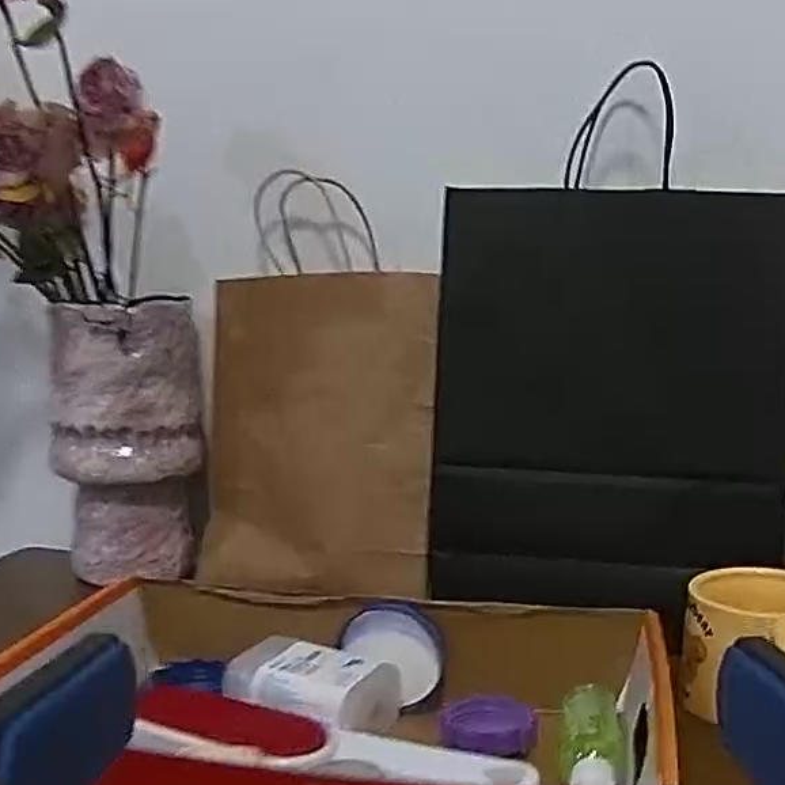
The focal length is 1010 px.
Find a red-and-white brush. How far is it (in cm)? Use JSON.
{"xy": [231, 715], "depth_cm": 51.5}
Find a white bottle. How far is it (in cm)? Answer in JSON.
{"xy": [313, 681], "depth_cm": 53.6}
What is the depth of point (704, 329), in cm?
66.5
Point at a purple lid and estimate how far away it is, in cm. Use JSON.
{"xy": [489, 721], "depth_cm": 53.5}
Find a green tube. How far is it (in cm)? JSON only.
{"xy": [594, 735], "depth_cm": 49.1}
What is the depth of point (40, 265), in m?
0.785
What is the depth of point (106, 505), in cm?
80.6
